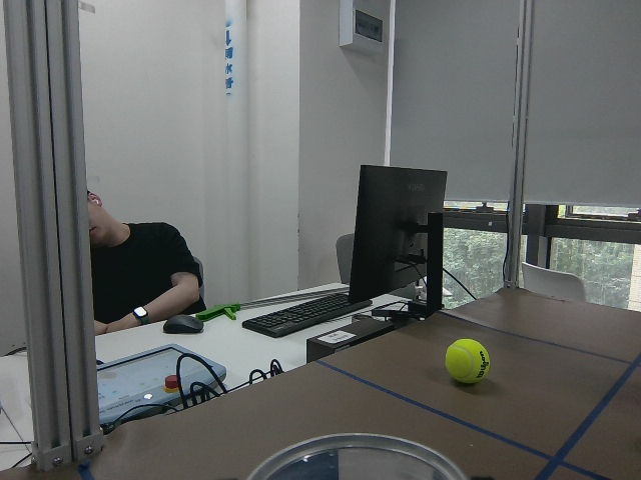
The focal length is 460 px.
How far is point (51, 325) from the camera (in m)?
0.486
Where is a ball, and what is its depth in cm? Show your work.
Location: (466, 355)
Opposite edges: (445, 361), (489, 361)
Apparent size = 489 - 445 = 44 px
Physical size ≈ 6.6 cm
Distance = focal length * physical size / apparent size = 460 * 6.6 / 44 = 69.0 cm
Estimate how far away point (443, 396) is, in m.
0.688
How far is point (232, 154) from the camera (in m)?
2.627
